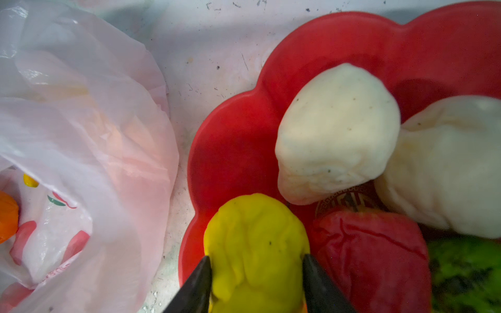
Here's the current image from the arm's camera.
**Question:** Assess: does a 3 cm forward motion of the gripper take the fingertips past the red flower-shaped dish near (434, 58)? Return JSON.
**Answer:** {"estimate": false}

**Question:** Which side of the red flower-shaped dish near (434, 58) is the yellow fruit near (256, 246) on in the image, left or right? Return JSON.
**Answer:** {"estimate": "left"}

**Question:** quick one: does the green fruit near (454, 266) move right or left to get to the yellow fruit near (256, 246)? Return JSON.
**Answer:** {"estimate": "left"}

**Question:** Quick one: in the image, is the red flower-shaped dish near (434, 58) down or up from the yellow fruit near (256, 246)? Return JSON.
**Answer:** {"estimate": "up"}

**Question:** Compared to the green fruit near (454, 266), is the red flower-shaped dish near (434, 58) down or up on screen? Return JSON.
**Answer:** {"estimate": "up"}

